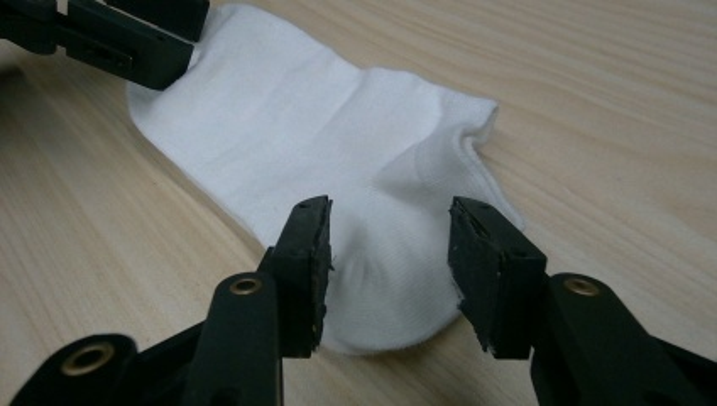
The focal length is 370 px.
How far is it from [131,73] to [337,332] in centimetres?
14.0

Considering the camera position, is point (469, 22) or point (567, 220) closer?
point (567, 220)

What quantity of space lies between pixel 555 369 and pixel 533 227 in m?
0.07

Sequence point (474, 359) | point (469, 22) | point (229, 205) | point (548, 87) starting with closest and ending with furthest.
point (474, 359), point (229, 205), point (548, 87), point (469, 22)

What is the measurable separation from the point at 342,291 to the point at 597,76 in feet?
0.45

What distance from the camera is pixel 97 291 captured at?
128mm

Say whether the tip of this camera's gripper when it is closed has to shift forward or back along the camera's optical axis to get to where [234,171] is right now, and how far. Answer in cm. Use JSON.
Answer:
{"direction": "forward", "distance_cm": 2.1}

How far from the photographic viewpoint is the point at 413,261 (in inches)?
3.76

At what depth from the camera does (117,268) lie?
131mm

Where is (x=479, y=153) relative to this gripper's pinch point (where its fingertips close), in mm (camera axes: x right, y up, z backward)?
(36, 25, -25)

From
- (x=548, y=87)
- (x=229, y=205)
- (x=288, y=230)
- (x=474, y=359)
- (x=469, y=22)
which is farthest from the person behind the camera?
(x=469, y=22)

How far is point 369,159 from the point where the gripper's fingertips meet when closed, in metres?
0.02

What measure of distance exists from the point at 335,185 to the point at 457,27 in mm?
110

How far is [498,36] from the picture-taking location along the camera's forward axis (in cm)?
16.8

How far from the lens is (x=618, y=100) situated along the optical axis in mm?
141

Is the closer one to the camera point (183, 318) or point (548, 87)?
point (183, 318)

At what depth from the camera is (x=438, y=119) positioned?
11.8 cm

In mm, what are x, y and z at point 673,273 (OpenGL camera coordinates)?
(93, -21, -107)

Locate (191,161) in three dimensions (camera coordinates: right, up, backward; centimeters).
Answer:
(-6.4, 1.6, -14.2)

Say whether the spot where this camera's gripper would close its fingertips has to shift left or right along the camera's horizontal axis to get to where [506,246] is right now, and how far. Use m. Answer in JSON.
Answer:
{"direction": "right", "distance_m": 0.020}

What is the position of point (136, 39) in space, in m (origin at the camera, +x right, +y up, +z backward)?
(-0.089, 0.065, -0.146)

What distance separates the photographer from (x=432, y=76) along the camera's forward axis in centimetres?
16.0

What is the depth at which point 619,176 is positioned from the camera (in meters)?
0.12

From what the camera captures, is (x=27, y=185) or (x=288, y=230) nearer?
(x=288, y=230)

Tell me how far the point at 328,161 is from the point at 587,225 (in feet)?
0.29

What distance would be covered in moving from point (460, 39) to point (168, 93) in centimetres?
13.5

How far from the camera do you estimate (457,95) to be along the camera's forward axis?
117mm
